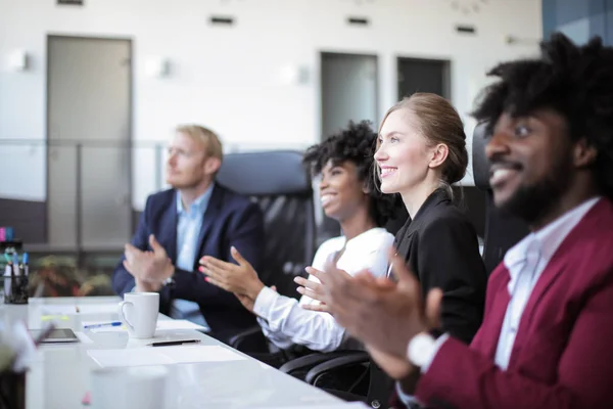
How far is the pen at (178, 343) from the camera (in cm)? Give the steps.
Opposite edges: (150, 344), (200, 341)
Actual size across the view ~ 10.7 cm
Apparent size = sqrt((200 - 150)**2 + (344 - 341)**2) = 50 px
Focal length ~ 740 px
Depth = focal length * actual size / apparent size = 740 * 10.7 / 50 = 158.4 cm
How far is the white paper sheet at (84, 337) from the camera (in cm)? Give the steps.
Opposite edges: (74, 331), (93, 342)
Actual size across the view ~ 4.9 cm
Apparent size = sqrt((93 - 74)**2 + (342 - 331)**2) = 22 px
Depth = focal length * actual size / apparent size = 740 * 4.9 / 22 = 164.8 cm
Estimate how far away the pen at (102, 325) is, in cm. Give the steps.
Opposite edges: (83, 326), (122, 323)
Actual size across the view ~ 9.9 cm
Apparent size = sqrt((122 - 83)**2 + (326 - 323)**2) = 39 px
Depth = focal length * actual size / apparent size = 740 * 9.9 / 39 = 187.8 cm
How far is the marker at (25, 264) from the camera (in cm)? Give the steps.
Opposite edges: (25, 251), (25, 275)
Actual size across the view ~ 7.6 cm
Apparent size = 275 - 251 = 24 px
Depth = focal length * actual size / apparent size = 740 * 7.6 / 24 = 234.3 cm
